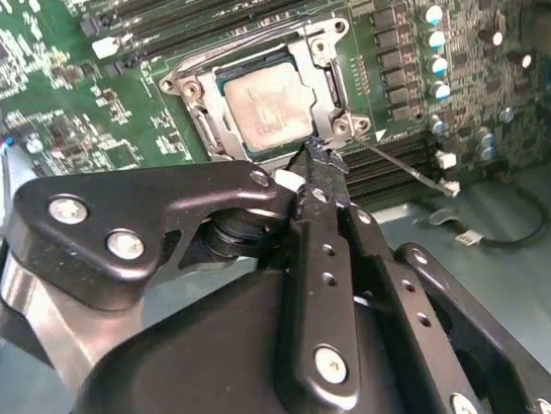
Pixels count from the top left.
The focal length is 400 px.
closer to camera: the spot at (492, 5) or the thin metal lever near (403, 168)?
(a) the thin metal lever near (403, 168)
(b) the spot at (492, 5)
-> b
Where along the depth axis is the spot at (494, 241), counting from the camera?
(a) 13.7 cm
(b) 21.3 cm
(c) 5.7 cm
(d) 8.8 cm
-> b
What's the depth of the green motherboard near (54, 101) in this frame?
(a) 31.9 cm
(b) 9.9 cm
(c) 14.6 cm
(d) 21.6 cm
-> d
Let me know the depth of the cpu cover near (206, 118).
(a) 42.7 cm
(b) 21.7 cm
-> b
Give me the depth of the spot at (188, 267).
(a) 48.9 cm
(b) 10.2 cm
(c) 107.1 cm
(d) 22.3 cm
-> b
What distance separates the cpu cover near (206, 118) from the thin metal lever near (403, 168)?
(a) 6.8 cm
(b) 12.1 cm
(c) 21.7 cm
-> b
